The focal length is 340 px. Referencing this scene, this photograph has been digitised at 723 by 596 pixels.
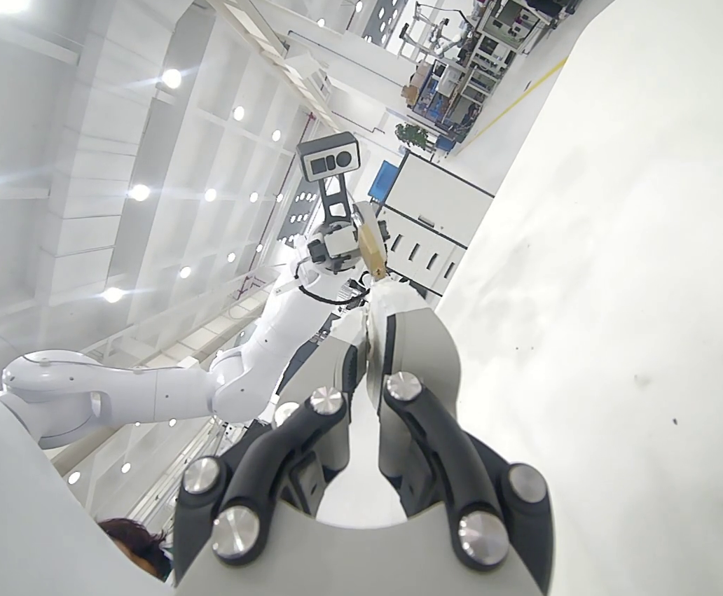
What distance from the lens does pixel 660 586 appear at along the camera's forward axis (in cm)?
11.4

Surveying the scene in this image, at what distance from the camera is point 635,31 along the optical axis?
343 mm

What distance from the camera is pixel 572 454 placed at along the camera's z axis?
7.36 inches

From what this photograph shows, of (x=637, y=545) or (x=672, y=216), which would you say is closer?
(x=637, y=545)

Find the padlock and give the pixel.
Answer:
(371,248)

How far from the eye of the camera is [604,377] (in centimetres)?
19.2

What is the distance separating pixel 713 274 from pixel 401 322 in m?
0.163

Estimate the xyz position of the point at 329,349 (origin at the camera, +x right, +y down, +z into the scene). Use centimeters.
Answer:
(-1.0, 1.6, 10.8)

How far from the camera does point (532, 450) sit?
220mm

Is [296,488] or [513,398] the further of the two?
[513,398]

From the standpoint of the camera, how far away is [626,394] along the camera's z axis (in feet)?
0.565

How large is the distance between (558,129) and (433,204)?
1657mm

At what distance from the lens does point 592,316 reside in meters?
0.227

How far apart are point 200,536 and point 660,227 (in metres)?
0.271

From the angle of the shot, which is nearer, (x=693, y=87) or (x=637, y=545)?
(x=637, y=545)

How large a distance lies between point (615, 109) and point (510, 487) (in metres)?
0.399

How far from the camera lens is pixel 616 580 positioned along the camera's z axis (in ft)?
0.428

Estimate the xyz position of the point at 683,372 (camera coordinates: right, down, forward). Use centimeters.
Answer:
(14.5, 3.3, 14.8)
